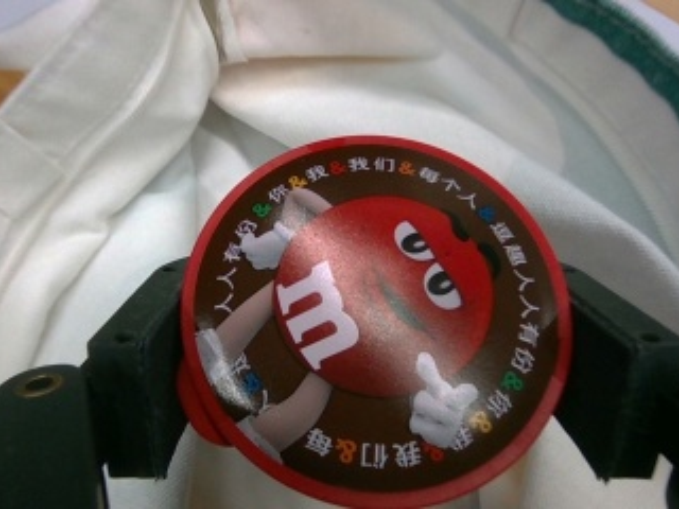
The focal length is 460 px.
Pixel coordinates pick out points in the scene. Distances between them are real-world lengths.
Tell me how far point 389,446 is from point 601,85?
0.382 ft

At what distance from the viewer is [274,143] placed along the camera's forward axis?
213mm

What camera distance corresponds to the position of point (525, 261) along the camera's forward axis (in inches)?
3.30

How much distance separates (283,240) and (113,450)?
1.70 inches

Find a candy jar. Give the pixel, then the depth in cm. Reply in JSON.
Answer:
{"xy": [374, 319], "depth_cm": 7.9}

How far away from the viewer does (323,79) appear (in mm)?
193

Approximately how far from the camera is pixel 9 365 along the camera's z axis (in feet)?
0.462

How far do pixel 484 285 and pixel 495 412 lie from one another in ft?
0.070

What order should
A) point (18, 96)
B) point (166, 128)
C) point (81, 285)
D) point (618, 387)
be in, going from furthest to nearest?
point (166, 128) > point (81, 285) > point (18, 96) > point (618, 387)

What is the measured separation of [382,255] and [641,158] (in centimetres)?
8.9

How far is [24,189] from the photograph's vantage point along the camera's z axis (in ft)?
0.498

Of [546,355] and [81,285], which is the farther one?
[81,285]

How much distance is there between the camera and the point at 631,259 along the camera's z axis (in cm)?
12.0

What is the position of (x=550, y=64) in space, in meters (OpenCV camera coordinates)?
(0.062, -0.056, 0.138)

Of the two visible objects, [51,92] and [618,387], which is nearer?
[618,387]

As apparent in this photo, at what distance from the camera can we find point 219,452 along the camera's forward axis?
0.152 meters

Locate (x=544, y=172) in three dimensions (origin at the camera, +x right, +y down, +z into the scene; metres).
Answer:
(0.061, -0.025, 0.140)

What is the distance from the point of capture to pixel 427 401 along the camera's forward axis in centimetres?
7.4
